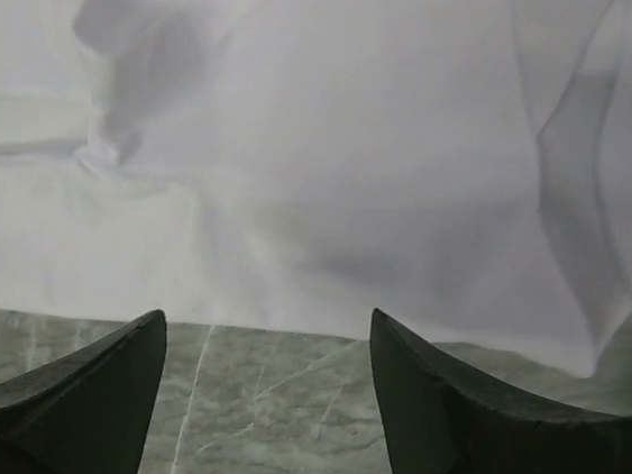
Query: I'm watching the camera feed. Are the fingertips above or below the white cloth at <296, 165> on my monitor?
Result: below
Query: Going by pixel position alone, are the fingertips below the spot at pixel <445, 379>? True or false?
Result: false
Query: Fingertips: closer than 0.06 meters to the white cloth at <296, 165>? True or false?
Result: false
